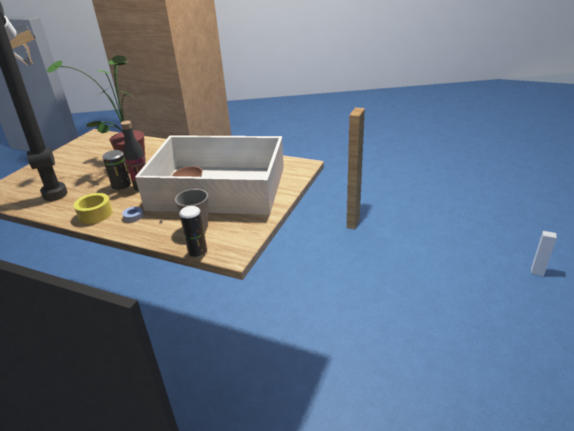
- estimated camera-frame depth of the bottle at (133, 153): 1.5 meters
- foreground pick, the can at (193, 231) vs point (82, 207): the can at (193, 231)
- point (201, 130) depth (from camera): 2.7 meters
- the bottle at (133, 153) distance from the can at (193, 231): 0.5 meters
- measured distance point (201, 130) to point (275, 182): 1.4 meters
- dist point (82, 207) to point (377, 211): 1.9 meters
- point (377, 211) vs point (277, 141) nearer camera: point (277, 141)
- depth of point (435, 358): 2.0 meters
